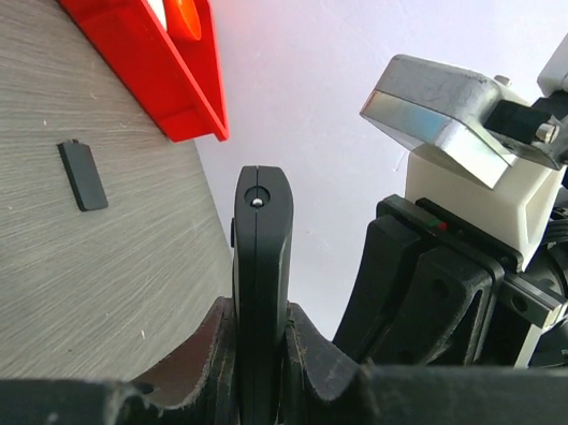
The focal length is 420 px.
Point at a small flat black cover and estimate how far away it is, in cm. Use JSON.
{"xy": [84, 173], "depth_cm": 35.0}
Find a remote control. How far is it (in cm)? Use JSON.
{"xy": [262, 258], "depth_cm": 9.5}
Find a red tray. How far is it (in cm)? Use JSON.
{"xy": [157, 66], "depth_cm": 44.4}
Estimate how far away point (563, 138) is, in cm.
11.2
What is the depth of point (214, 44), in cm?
62.3
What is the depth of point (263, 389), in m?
0.12
